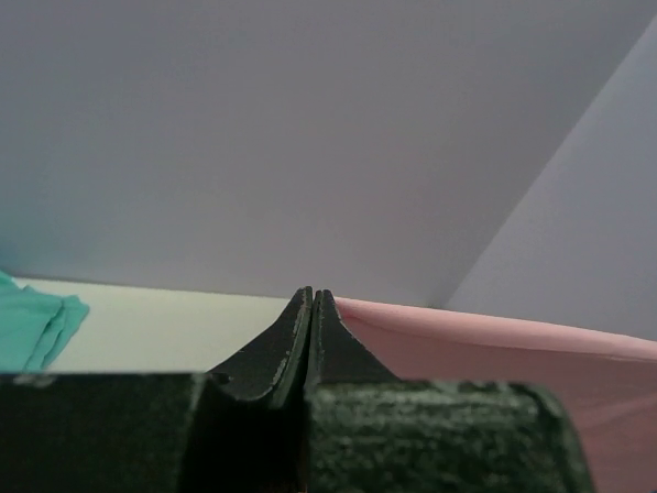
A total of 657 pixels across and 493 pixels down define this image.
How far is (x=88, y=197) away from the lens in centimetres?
67.2

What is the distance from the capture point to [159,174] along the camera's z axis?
68.3 cm

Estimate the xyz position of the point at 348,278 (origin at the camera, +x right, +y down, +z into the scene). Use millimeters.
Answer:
(46, 74, 997)

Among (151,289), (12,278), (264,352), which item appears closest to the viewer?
(264,352)

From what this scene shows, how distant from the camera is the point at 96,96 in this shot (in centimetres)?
58.0

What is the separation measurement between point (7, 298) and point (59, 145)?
23.8 centimetres

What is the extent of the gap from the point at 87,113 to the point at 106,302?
1.113 ft

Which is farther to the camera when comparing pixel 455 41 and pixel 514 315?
pixel 514 315

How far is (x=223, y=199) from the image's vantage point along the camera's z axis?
751 mm

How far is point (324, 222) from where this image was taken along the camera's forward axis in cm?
86.2

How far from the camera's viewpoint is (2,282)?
67.1cm

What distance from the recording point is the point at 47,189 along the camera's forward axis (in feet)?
2.112

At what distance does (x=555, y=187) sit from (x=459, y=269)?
11.83 inches

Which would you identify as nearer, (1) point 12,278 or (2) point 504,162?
(1) point 12,278

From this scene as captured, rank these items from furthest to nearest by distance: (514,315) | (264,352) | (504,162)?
(514,315) > (504,162) > (264,352)

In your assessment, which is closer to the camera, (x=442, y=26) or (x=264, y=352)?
(x=264, y=352)

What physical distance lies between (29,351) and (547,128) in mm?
994

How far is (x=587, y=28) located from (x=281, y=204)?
24.82 inches

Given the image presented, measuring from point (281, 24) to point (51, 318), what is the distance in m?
0.549

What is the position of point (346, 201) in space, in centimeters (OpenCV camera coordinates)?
(3.4, -8.7, 84.3)

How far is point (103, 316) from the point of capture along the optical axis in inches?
29.29

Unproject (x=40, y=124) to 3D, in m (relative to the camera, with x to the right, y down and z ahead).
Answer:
(-0.390, -0.164, 0.582)

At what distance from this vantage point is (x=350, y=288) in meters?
1.025
